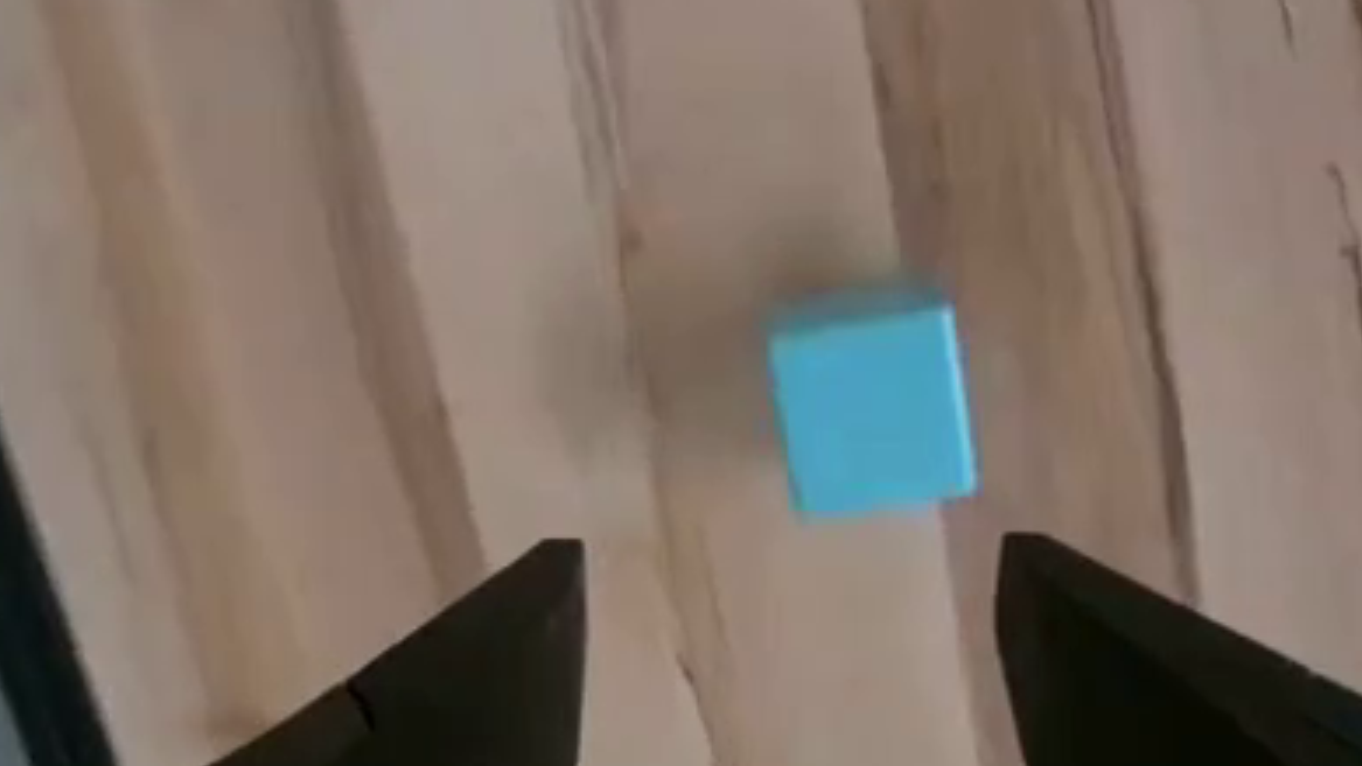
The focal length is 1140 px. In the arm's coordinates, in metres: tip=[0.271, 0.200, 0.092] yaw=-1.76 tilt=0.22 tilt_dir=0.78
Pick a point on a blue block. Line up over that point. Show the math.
Blue block: pixel (866, 351)
Going straight down, the gripper lands at: (851, 405)
Offset right in the image ≈ 0.002 m
Offset up in the image ≈ 0.009 m
Image right, in the arm's axes = (cos(yaw), sin(yaw)) = (cos(-1.76), sin(-1.76)) = (-0.188, -0.982)
Image up, in the arm's axes = (-sin(yaw), cos(yaw)) = (0.982, -0.188)
Move = offset right × image right + offset up × image up = 0.002 × (-0.188, -0.982) + 0.009 × (0.982, -0.188) = (0.008, -0.004) m
Goal = tip + move = (0.271, 0.200) + (0.008, -0.004) = (0.279, 0.196) m
Length of the move = √(0.008² + (-0.004)²) = 0.009 m
Lined up to begin with (within 0.02 m)? 0.009 < 0.02, so yes
